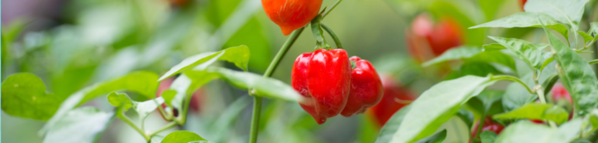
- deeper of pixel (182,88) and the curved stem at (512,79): pixel (182,88)
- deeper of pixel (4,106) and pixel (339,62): pixel (4,106)
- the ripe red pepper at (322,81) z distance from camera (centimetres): 24.3
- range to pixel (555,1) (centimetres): 26.1
